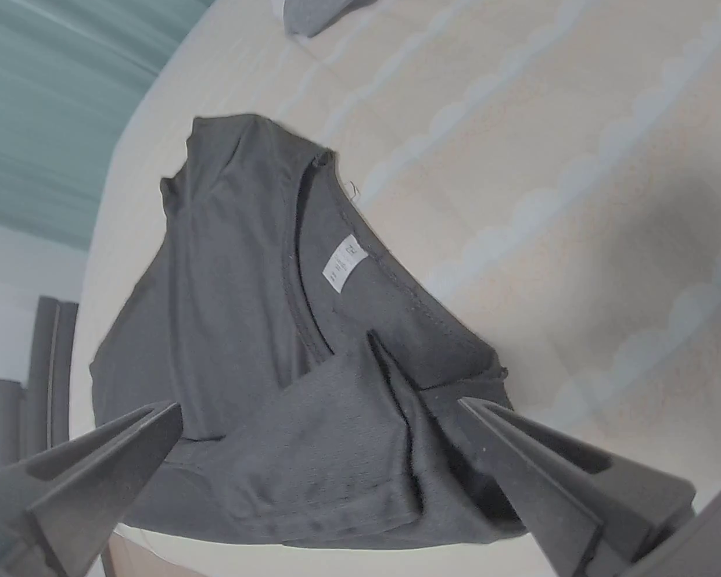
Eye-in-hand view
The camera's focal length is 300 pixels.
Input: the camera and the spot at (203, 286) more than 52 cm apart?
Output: No.
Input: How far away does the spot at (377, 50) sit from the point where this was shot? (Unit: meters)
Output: 0.202
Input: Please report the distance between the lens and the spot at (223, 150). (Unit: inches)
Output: 11.6
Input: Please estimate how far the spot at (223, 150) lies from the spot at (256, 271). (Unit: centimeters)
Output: 17.3
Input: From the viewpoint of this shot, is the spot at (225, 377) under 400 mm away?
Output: Yes.
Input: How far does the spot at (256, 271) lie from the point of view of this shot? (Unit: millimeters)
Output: 226
